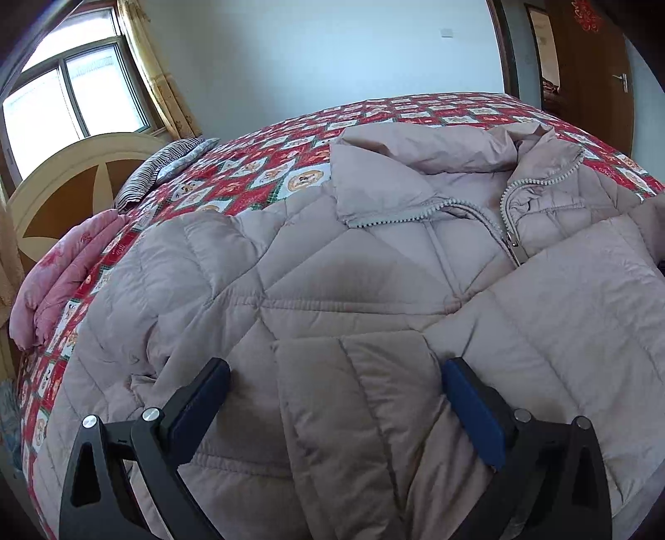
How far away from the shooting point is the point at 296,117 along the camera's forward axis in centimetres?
100.4

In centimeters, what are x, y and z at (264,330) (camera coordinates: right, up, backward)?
(-3.6, -2.2, -12.3)

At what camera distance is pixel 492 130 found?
7.41 inches

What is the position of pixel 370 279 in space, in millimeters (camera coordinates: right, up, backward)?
(19, 3, -138)

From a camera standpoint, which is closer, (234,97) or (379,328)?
(379,328)

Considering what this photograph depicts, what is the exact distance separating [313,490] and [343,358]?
54 mm

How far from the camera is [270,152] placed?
547mm

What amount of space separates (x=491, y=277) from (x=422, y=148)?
0.142m

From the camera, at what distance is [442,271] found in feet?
0.452

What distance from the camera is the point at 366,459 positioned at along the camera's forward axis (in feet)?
0.242

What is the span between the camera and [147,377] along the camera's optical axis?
137mm

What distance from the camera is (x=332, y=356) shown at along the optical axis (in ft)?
0.335

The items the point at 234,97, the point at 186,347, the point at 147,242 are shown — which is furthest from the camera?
the point at 234,97

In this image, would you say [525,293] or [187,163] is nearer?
[525,293]

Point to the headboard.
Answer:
[75, 183]

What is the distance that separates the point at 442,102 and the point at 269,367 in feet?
2.988

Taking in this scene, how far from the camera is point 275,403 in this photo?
9.6cm

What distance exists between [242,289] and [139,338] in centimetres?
8.4
